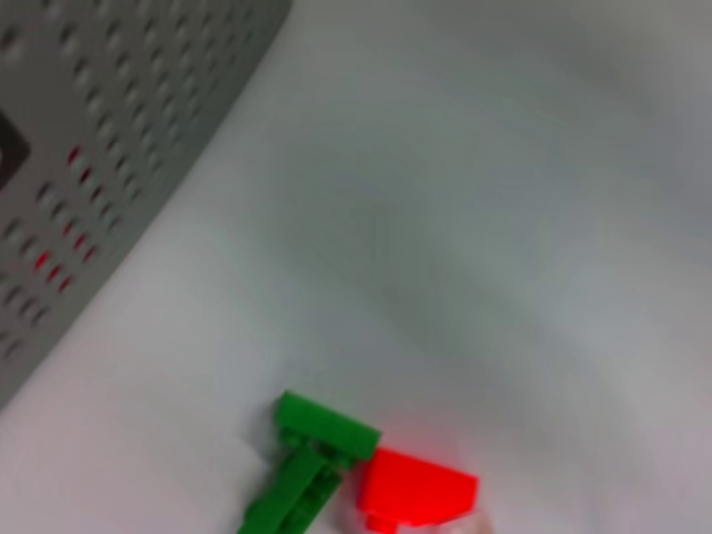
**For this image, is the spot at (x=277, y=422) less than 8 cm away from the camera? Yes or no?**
No

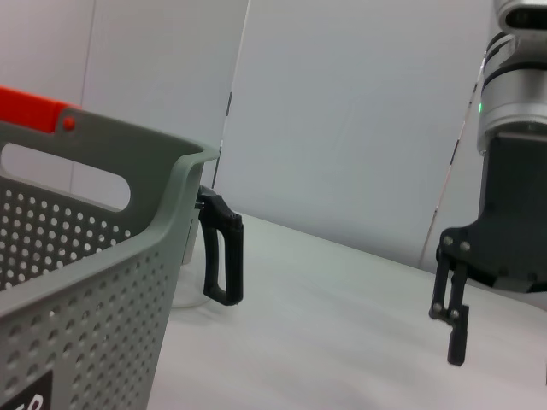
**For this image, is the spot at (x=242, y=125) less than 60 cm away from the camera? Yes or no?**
No

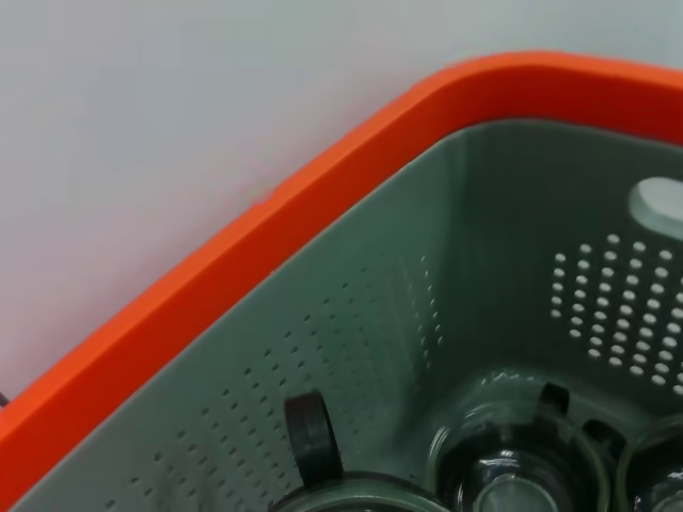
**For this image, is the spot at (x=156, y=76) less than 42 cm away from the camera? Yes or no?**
Yes

